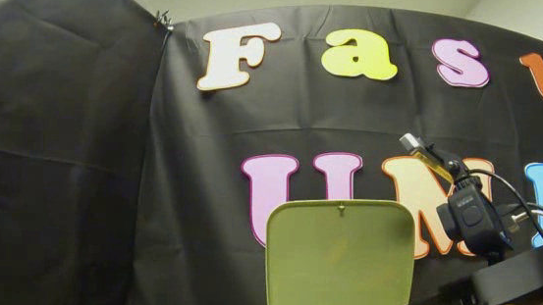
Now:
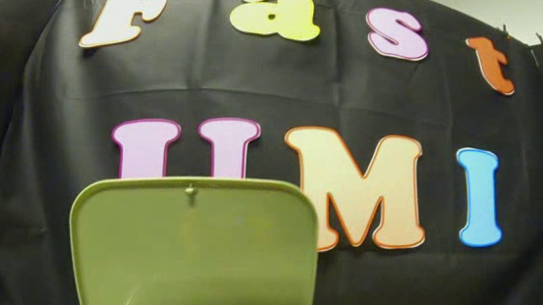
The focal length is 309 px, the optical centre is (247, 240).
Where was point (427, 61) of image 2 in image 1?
[490, 86]
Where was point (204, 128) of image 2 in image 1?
[317, 162]
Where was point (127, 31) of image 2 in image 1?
[237, 76]
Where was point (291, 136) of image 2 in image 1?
[386, 165]
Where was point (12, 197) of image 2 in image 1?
[152, 217]
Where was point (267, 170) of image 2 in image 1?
[371, 194]
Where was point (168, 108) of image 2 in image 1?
[285, 145]
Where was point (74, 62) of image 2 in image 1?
[196, 102]
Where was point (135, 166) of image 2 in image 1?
[264, 194]
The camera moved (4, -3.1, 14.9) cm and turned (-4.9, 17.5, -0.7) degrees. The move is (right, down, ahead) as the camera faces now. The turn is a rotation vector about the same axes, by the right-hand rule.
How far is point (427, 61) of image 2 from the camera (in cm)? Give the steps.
Same point in image 1: (490, 86)
Lens distortion: too large to triangulate
Depth by eye ≈ 56.7 cm
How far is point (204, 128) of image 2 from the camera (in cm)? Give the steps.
Same point in image 1: (317, 162)
Lens distortion: too large to triangulate
Depth by eye ≈ 56.5 cm
